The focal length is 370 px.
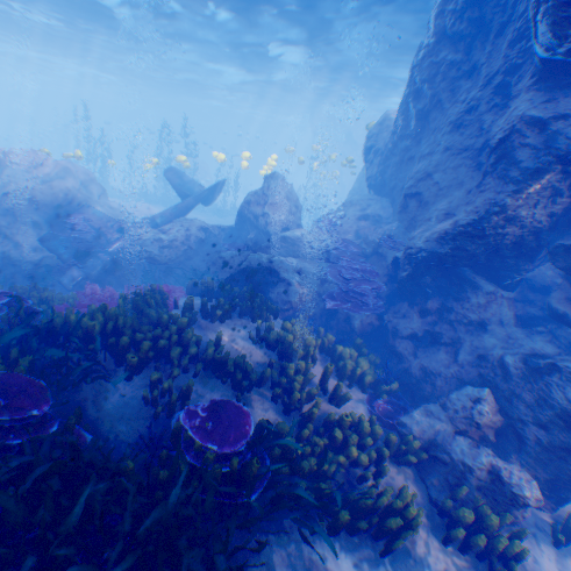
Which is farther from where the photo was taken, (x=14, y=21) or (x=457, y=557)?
(x=14, y=21)

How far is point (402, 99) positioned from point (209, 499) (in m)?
13.0

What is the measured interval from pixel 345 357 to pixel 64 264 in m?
11.6

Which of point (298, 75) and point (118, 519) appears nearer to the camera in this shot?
point (118, 519)

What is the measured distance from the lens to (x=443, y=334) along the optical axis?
922cm

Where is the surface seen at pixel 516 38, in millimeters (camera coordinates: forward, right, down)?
(8262, 5087, -5467)

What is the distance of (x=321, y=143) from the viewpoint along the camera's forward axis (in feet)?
78.5

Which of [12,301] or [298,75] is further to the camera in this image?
[298,75]

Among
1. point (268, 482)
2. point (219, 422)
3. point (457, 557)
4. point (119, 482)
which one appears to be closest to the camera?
point (119, 482)

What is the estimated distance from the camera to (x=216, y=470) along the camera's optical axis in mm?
4871

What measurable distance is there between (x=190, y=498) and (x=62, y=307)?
5864mm

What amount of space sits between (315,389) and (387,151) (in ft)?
35.6

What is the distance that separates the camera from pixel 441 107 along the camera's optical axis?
10.9 meters

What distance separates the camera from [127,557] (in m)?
3.71

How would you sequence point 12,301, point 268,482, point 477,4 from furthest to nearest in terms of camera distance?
point 477,4, point 12,301, point 268,482

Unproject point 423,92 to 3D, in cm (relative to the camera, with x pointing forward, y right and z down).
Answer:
(1156, 428, -604)

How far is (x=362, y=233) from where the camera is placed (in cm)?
1449

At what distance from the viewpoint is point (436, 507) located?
6696 mm

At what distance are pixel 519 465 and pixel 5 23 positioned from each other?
1592 inches

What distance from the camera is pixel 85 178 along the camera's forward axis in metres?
17.3

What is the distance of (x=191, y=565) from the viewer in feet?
14.6

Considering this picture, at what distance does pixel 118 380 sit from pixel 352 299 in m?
6.27

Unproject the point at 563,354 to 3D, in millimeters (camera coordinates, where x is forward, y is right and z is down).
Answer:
(7444, 5188, 1258)
